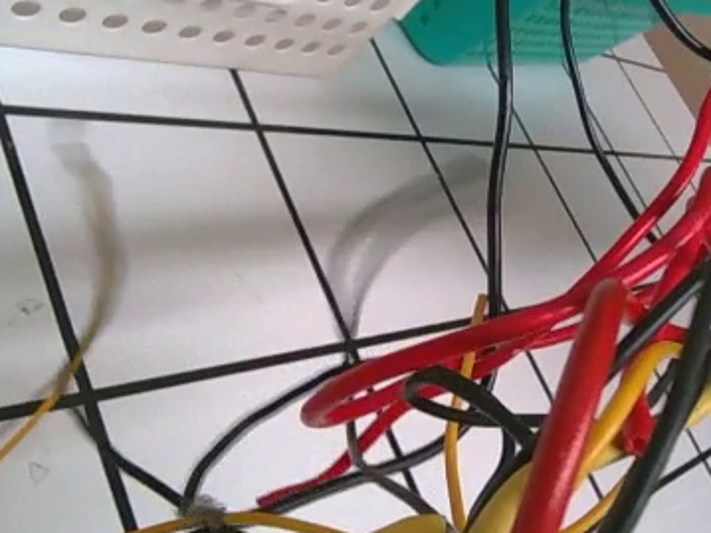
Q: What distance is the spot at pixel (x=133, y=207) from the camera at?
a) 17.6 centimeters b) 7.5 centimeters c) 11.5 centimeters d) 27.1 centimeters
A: d
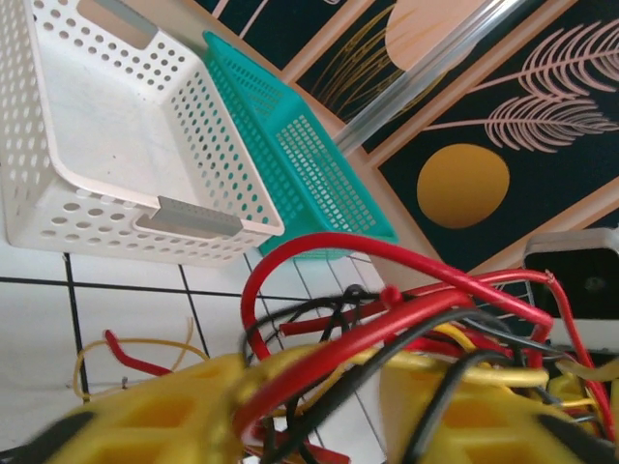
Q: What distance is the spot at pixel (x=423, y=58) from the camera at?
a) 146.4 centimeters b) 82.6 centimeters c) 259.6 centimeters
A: b
